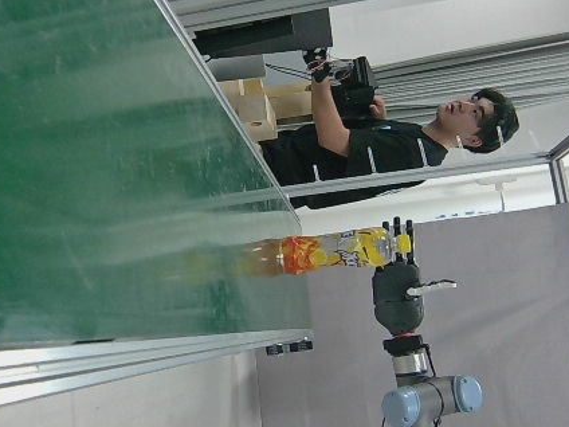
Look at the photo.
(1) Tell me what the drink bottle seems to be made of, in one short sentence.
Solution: It seems to be made of clear plastic.
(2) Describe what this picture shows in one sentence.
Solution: In this sideways view, a robot arm with a black hand reaches for a drink bottle on a shiny green table while a dark-haired person in a black shirt holds a device nearby.
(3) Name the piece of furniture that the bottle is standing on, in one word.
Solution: Table
(4) What's the range from the camera to the person at x=375, y=145 in inches? Use a full sentence.
Solution: The person at x=375, y=145 has a depth from the camera of 80.7 in.
(5) Can you measure the spot at pixel x=215, y=313 to the person at x=375, y=145 in inches? Use a full sentence.
Solution: The distance separating the spot at pixel x=215, y=313 and the person at x=375, y=145 is roughly 62.8 in.
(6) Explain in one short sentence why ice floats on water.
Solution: Ice floats because it is less dense than liquid water.
